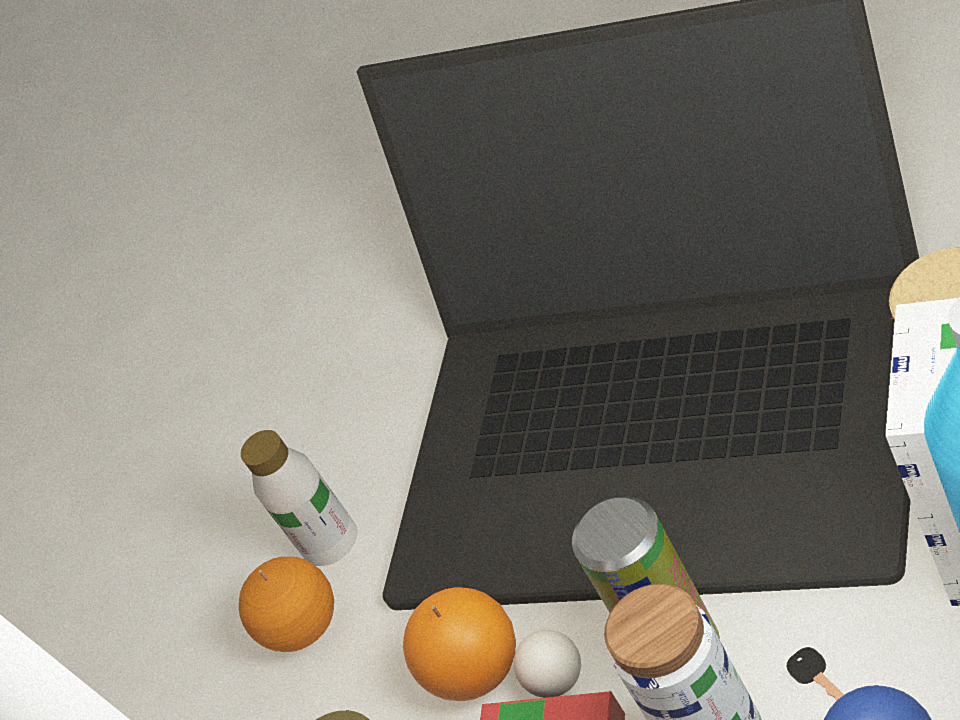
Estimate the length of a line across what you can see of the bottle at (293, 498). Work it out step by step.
True size ~ 4.2 cm
Endpoints: (272, 515), (321, 478)
Size in the image = sqrt((321 - 272)**2 + (515 - 478)**2) = 61 px
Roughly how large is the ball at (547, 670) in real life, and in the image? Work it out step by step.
True size ~ 4.1 cm
Endpoints: (547, 630), (547, 696)
Size in the image = 696 - 630 = 66 px
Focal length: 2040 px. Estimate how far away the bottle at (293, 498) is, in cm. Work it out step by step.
Depth = focal length * true size / size in the image = 2040 * 4.2 / 61 = 140.5 cm
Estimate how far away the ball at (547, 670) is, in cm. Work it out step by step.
Depth = focal length * true size / size in the image = 2040 * 4.1 / 66 = 126.7 cm
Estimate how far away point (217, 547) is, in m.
1.497
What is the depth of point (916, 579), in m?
1.251
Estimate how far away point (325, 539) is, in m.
1.426
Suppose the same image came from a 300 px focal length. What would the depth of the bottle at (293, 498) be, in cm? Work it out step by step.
Depth = focal length * true size / size in the image = 300 * 4.2 / 61 = 20.7 cm
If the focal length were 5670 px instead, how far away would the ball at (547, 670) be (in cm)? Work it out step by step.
Depth = focal length * true size / size in the image = 5670 * 4.1 / 66 = 352.2 cm
